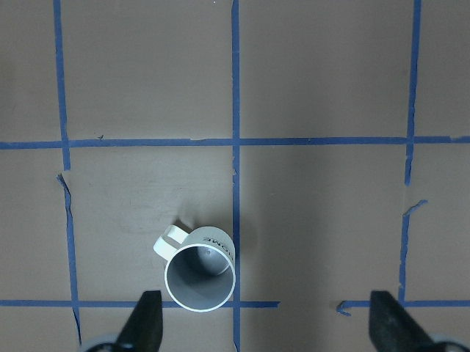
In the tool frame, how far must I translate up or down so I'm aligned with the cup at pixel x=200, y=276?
It's 11.8 centimeters down in the gripper's frame.
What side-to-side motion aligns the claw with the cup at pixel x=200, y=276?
6.4 centimeters left, roughly.
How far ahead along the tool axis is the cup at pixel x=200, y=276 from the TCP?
31.2 centimeters forward.
